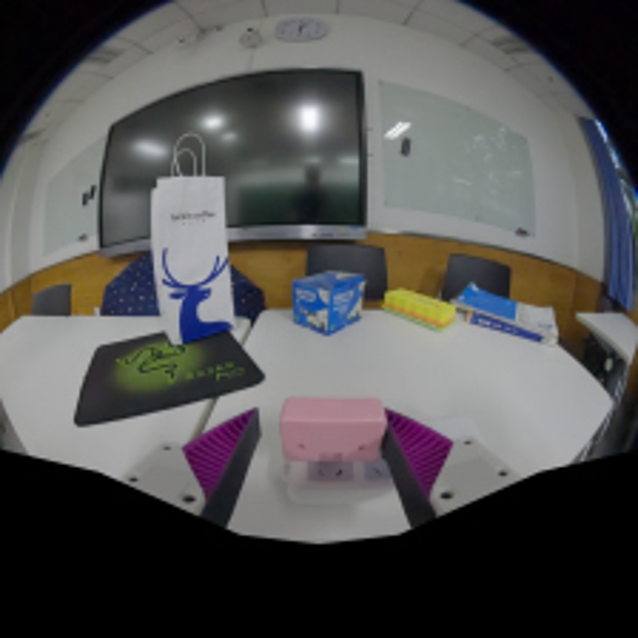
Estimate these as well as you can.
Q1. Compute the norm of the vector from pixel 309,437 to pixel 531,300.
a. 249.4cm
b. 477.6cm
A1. a

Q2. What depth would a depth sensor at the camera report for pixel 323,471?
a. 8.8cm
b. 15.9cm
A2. b

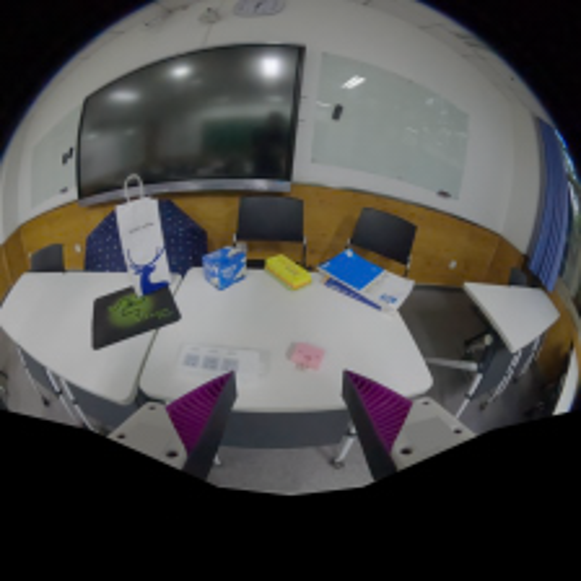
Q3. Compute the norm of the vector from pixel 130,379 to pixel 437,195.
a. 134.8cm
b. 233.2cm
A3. b

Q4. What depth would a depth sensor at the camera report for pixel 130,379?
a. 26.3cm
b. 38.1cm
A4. b

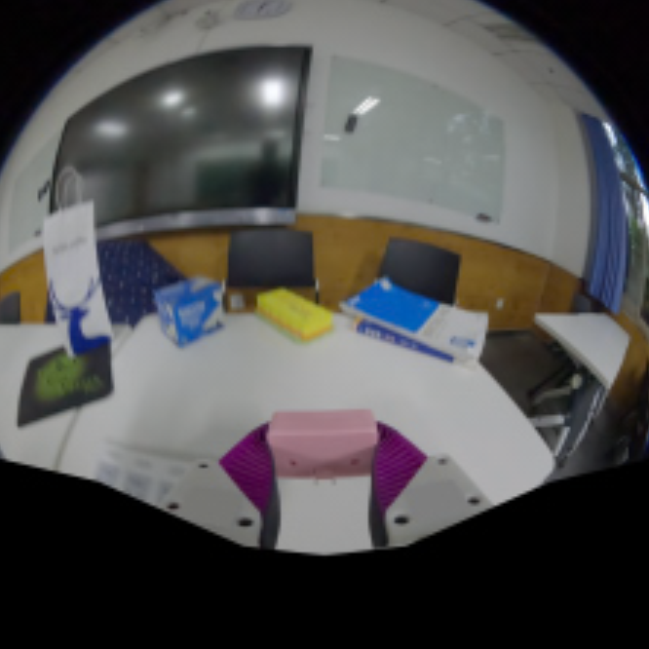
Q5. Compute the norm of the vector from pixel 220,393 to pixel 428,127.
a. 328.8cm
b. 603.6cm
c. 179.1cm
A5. c

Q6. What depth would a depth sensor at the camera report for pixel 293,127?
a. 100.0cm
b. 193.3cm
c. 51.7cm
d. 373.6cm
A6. a

